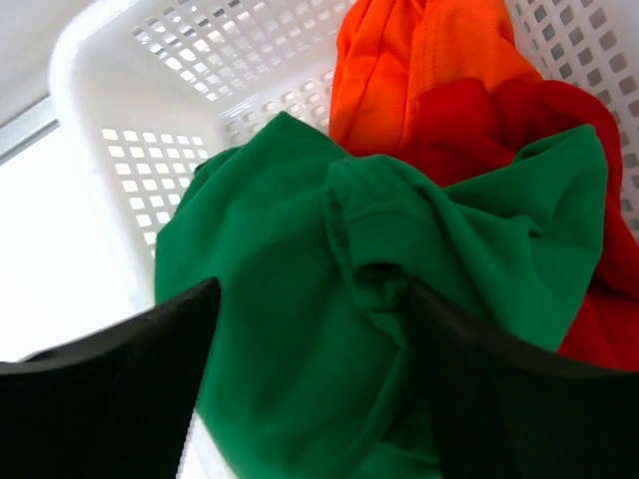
Q1. Okay, the orange-red cloth located at [409, 50] versus the green t-shirt located at [280, 239]: which one's closer to the camera? Use a full sentence.
A1. Between the green t-shirt located at [280, 239] and the orange-red cloth located at [409, 50], the nearer to the camera turns out to be the green t-shirt.

Q2. Okay, the red t-shirt located at [539, 110] versus point [293, 23]: which one's closer to the camera? Use a full sentence.
A2. Between point [293, 23] and the red t-shirt located at [539, 110], the nearer to the camera turns out to be the red t-shirt located at [539, 110].

Q3. Okay, point [407, 261] versus point [302, 223]: which one's closer to the camera? Use a full sentence.
A3. Between point [302, 223] and point [407, 261], the nearer to the camera turns out to be point [407, 261].

Q4. Okay, point [271, 299] versus point [461, 21]: which one's closer to the camera? Use a full sentence.
A4. Between point [461, 21] and point [271, 299], the nearer to the camera turns out to be point [271, 299].

Q5. Okay, point [242, 20] versus point [312, 153]: which one's closer to the camera? Use a full sentence.
A5. Between point [312, 153] and point [242, 20], the nearer to the camera turns out to be point [312, 153].

Q6. Can you measure the red t-shirt located at [539, 110] to the green t-shirt located at [280, 239] in cm? Use a full sentence.
A6. Between the red t-shirt located at [539, 110] and the green t-shirt located at [280, 239], the distance is 14.6 centimeters.

Q7. Calculate the distance from point [302, 223] to point [242, 20]. [cm] Use a full sentence.
A7. In the real scene, point [302, 223] and point [242, 20] are separated by 15.4 centimeters, point to point.

